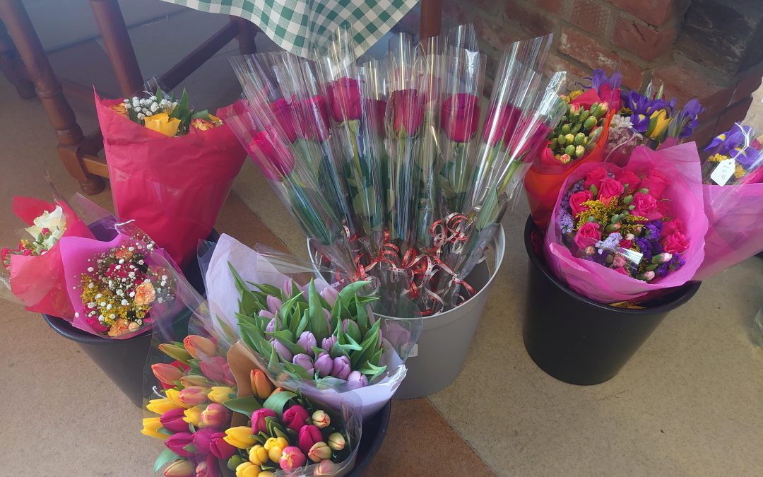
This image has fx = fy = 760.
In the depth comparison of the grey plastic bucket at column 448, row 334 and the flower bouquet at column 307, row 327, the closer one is the flower bouquet.
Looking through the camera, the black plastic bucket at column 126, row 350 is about 45.0 inches away.
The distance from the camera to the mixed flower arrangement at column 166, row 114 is 47.8 inches.
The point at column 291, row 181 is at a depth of 42.3 inches.
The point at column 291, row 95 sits 41.6 inches from the camera.
